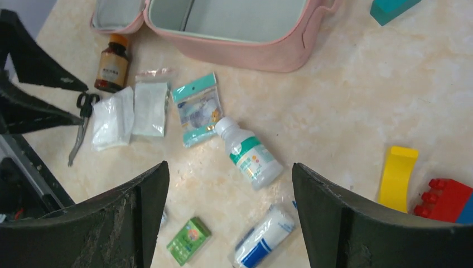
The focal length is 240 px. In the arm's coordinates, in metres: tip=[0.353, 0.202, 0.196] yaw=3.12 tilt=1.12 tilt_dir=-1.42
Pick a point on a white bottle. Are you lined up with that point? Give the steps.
White bottle: at (261, 168)
Where the gripper would land if lowered straight down: (279, 180)
Gap right in the picture ≈ -0.012 m
Gap up in the picture ≈ 0.012 m
Picture right, in the arm's axes = (cos(yaw), sin(yaw)) = (cos(3.12), sin(3.12)) = (-1.000, 0.022)
Picture up, in the arm's axes = (-sin(yaw), cos(yaw)) = (-0.022, -1.000)
Move = gap right × picture right + gap up × picture up = -0.012 × (-1.000, 0.022) + 0.012 × (-0.022, -1.000) = (0.012, -0.012) m
Target = tip + move = (0.353, 0.202) + (0.012, -0.012) = (0.365, 0.190) m
Distance to move = √(0.012² + (-0.012)²) = 0.017 m
Lined up (within 0.02 m)? 0.017 < 0.02, so yes
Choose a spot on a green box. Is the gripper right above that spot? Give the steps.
Green box: at (194, 234)
Where the gripper would land if lowered straight down: (279, 180)
Gap right in the picture ≈ -0.117 m
Gap up in the picture ≈ -0.071 m
Picture right, in the arm's axes = (cos(yaw), sin(yaw)) = (cos(3.12), sin(3.12)) = (-1.000, 0.022)
Picture up, in the arm's axes = (-sin(yaw), cos(yaw)) = (-0.022, -1.000)
Move = gap right × picture right + gap up × picture up = -0.117 × (-1.000, 0.022) + (-0.071) × (-0.022, -1.000) = (0.119, 0.068) m
Target = tip + move = (0.353, 0.202) + (0.119, 0.068) = (0.472, 0.270) m
Distance to move = √(0.119² + 0.068²) = 0.137 m
Lined up (within 0.02 m)? 0.137 ≥ 0.02, so no
